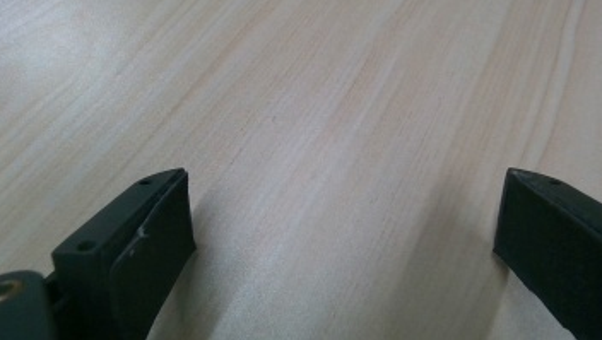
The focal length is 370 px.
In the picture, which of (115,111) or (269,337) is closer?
(269,337)

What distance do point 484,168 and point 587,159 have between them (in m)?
0.036

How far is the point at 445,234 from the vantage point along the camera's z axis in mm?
108

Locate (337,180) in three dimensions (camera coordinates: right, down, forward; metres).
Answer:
(0.012, 0.003, 0.116)

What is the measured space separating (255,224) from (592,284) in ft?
0.256

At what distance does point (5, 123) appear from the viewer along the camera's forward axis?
0.122m

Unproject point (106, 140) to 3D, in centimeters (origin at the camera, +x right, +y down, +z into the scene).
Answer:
(-6.3, -0.9, 12.0)

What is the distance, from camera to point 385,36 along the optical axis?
14.6cm

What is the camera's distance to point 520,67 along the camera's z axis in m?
0.140

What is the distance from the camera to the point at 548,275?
0.074 m

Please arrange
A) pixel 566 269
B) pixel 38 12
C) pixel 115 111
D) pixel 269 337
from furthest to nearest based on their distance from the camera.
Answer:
pixel 38 12
pixel 115 111
pixel 269 337
pixel 566 269

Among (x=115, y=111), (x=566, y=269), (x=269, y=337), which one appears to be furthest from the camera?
(x=115, y=111)

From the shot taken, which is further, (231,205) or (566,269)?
(231,205)

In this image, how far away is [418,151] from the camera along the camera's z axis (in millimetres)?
121

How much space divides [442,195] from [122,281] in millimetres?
91

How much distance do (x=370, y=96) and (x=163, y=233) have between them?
86mm

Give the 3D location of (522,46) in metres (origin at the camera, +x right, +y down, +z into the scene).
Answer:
(0.089, -0.049, 0.145)

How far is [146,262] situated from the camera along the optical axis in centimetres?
7.0

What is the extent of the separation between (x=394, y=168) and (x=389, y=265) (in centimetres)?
3.1

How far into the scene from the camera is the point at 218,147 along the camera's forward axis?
120 millimetres

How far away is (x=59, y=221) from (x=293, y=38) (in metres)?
0.101

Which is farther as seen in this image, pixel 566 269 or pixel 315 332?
pixel 315 332

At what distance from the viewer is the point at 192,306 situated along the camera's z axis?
9.7 centimetres
